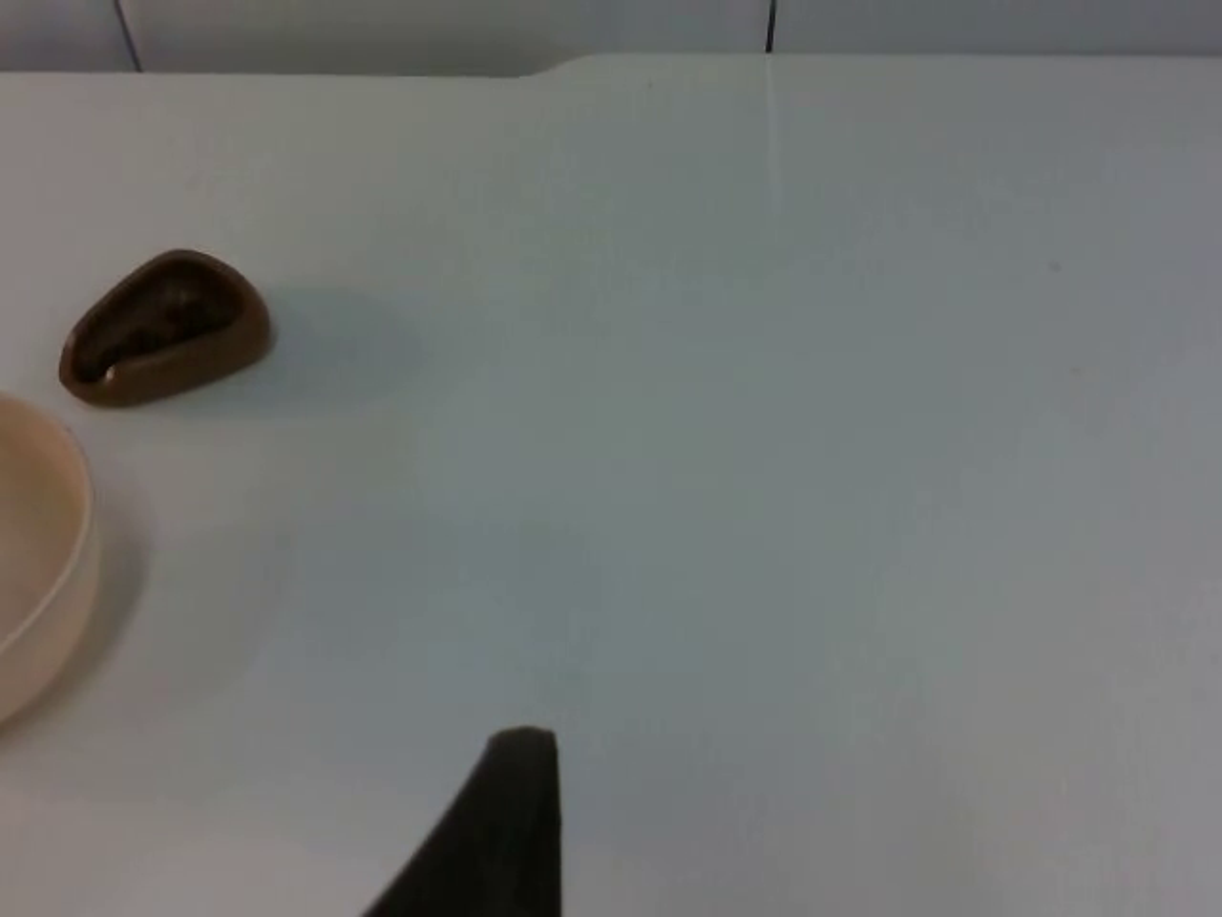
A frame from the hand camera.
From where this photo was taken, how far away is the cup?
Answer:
52.9 cm
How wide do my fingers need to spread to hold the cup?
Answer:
6.1 cm
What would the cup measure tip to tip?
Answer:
9.0 cm
